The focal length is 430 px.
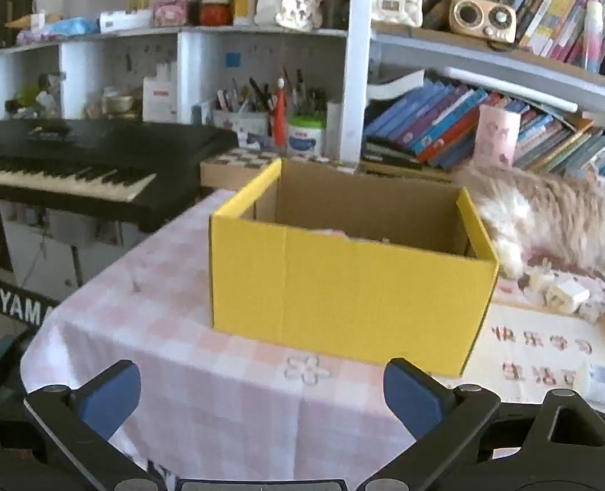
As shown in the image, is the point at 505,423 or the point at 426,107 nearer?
the point at 505,423

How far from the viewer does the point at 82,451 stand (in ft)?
0.206

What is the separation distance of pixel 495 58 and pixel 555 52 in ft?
0.455

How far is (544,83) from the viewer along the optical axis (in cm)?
80.8

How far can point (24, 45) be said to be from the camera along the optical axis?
94.5 centimetres

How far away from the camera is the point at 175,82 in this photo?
3.173 ft

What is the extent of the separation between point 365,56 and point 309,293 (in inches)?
22.72

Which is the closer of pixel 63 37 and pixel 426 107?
pixel 426 107

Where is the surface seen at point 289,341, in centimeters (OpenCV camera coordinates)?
(-1.1, 8.6, 37.8)

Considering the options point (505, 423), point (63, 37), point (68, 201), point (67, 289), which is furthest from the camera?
point (67, 289)

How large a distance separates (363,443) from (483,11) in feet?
2.513

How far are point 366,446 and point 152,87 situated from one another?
3.209 ft

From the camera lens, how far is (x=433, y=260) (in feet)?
1.031

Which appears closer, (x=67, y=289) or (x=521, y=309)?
(x=521, y=309)

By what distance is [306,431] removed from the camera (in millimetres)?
341

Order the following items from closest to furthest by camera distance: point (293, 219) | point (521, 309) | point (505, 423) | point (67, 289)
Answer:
point (505, 423)
point (521, 309)
point (293, 219)
point (67, 289)

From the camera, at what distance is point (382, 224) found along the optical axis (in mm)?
530

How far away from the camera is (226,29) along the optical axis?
862 mm

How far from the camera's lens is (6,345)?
109.3 centimetres

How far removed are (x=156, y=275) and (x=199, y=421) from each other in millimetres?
178

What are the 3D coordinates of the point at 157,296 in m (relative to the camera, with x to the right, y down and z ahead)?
(-0.153, 0.054, 0.432)

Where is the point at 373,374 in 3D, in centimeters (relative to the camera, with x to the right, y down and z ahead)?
(6.3, 11.2, 35.7)

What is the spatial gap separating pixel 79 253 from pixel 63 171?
1.688 feet
